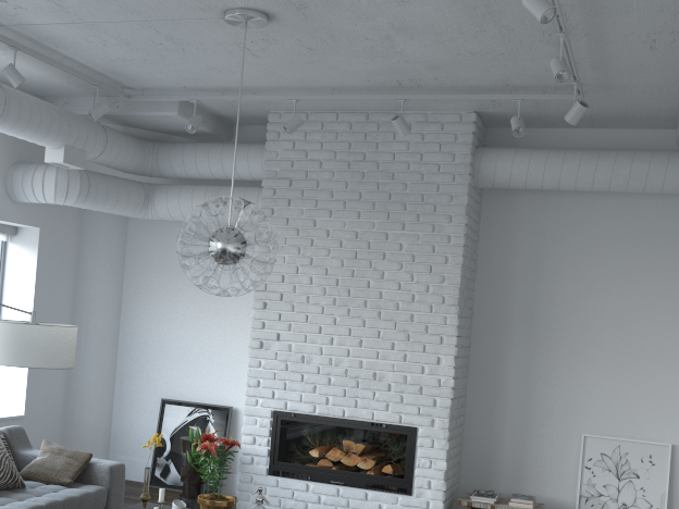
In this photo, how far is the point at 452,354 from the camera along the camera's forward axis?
716cm

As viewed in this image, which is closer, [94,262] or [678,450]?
[678,450]

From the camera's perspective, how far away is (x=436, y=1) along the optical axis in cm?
492

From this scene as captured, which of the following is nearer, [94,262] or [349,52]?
[349,52]

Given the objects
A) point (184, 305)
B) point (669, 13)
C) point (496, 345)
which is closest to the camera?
point (669, 13)

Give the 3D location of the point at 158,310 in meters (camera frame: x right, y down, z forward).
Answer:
(-1.63, 0.50, 8.58)

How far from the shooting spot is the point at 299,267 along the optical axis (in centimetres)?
758

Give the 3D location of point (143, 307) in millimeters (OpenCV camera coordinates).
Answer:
(-1774, 476, 8635)

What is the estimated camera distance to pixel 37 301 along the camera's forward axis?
800cm

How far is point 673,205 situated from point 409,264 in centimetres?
201

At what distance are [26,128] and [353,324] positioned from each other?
9.11ft

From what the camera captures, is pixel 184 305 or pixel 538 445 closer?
pixel 538 445

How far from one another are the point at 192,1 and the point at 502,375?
3938mm

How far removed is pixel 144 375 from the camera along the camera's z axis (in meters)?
8.57

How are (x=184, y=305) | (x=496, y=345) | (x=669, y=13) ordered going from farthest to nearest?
1. (x=184, y=305)
2. (x=496, y=345)
3. (x=669, y=13)

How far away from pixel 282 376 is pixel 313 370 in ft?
0.88

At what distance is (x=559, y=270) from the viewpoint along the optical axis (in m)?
7.56

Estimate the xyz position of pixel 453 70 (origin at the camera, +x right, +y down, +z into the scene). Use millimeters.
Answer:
(712, -1156, 6181)

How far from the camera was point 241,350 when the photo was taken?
27.2 feet

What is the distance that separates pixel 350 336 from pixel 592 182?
211 centimetres

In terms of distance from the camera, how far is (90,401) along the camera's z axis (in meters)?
8.47

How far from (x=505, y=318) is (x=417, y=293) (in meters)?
0.83

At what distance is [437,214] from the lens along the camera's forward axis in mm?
7285
